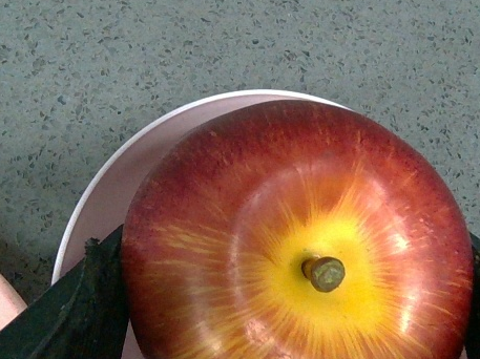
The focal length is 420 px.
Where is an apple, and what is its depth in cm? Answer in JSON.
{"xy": [296, 254], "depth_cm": 7.6}
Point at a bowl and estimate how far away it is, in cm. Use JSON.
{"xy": [86, 217], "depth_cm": 10.7}
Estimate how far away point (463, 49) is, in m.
0.21
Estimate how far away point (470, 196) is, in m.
0.18
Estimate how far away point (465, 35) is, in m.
0.22
